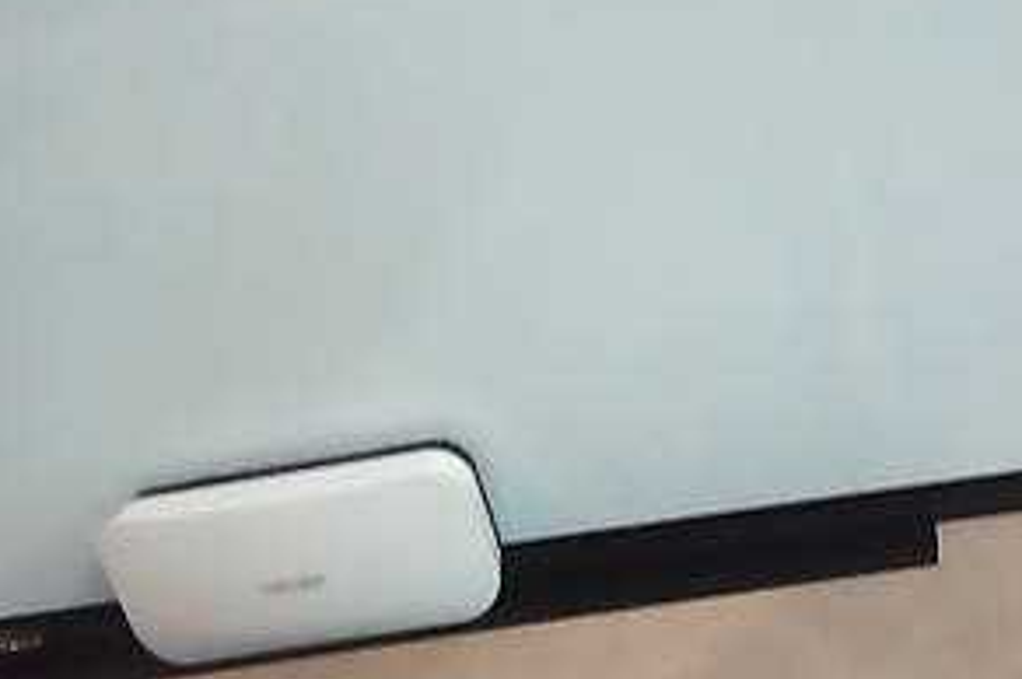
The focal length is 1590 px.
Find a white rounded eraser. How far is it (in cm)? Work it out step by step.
Pixel: (302, 551)
Opposite edges: (108, 591), (495, 527)
Size in pixels = √((495 - 108)² + (591 - 527)²) = 392 px
Physical size ≈ 13.5 cm
Distance from the camera = focal length · physical size / size in pixels = 1590 · 13.5 / 392 = 54.8 cm
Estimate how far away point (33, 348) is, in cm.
52.1
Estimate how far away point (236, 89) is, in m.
0.474
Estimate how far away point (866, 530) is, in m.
0.522
